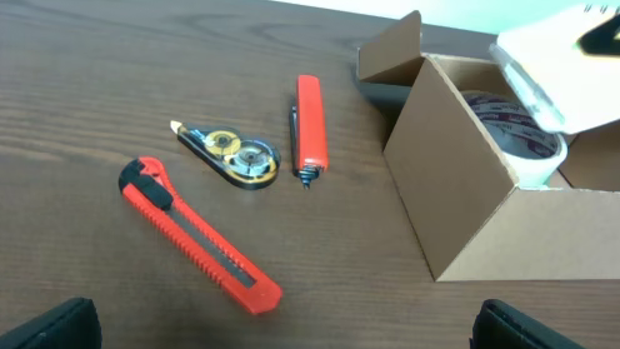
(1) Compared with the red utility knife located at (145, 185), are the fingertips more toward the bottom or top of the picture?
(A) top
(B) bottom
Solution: (B) bottom
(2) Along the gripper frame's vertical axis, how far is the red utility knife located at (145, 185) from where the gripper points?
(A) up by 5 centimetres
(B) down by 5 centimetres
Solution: (B) down by 5 centimetres
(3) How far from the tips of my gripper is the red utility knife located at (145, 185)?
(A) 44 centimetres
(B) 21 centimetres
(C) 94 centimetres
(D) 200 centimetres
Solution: (B) 21 centimetres
